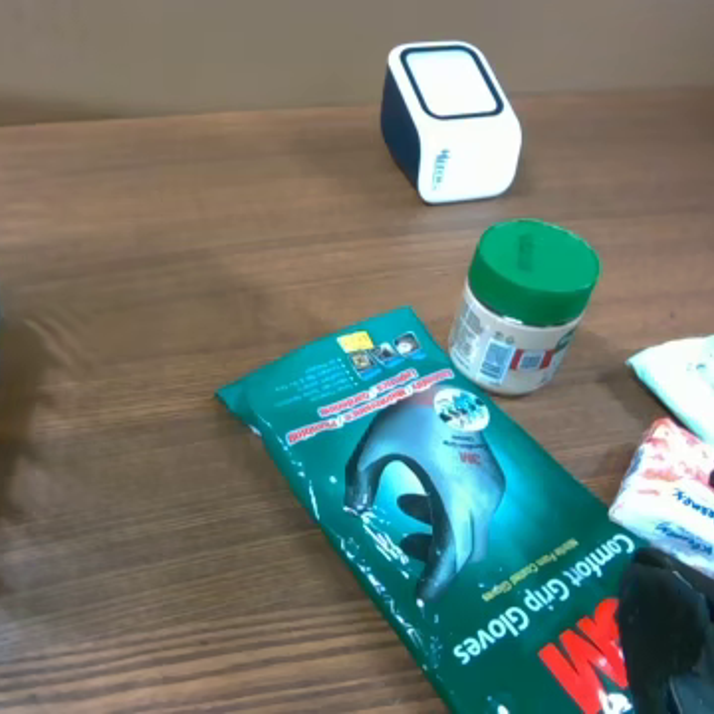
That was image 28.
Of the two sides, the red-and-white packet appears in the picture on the right.
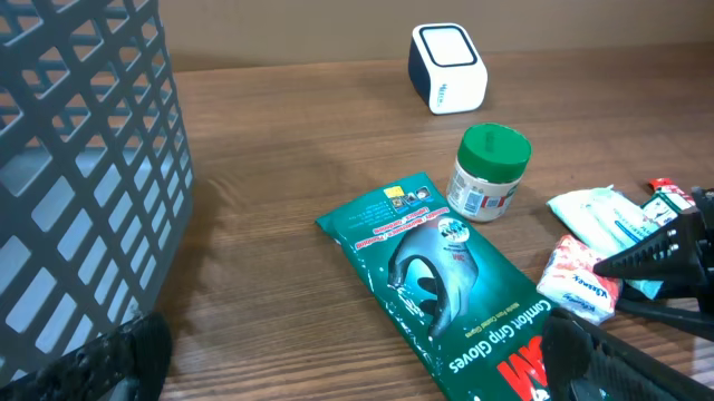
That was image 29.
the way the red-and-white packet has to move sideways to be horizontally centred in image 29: left.
